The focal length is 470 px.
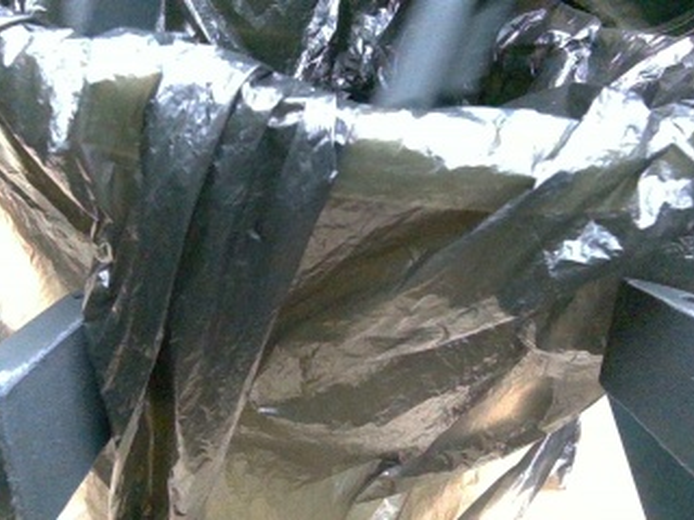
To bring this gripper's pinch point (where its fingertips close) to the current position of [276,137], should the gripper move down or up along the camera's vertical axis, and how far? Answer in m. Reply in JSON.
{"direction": "up", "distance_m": 0.024}

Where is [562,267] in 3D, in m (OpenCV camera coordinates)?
(0.034, 0.001, 0.075)

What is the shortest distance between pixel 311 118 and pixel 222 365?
0.040 m

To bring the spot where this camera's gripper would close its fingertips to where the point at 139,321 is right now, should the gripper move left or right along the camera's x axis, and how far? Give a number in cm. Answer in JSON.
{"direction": "left", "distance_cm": 3.7}

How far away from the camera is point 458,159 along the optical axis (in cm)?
6.6

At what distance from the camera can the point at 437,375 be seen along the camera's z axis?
8.8 centimetres

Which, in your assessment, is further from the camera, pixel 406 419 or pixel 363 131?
pixel 406 419

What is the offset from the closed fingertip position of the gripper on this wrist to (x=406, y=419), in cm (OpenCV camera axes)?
(0.6, 2.4, -2.1)

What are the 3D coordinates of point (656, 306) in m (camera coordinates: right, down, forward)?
(0.051, 0.008, 0.079)

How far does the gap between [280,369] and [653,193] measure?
0.219 feet

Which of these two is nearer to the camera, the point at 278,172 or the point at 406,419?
the point at 278,172

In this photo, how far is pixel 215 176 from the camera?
62 mm

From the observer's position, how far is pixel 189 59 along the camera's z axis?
60 millimetres

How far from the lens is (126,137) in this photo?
0.061 meters

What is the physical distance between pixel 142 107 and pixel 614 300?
83 mm

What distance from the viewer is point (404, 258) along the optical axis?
72 millimetres

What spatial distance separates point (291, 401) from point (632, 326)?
2.42 inches

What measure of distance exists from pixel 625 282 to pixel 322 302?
5.3 cm

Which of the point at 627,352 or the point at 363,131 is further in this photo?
the point at 627,352

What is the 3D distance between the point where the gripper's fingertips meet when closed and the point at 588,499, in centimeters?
20.2

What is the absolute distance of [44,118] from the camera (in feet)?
0.201

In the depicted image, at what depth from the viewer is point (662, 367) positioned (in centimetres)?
7.9

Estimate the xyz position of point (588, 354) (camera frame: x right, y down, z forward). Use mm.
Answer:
(46, 18, 91)

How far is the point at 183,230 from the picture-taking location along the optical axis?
6.4cm
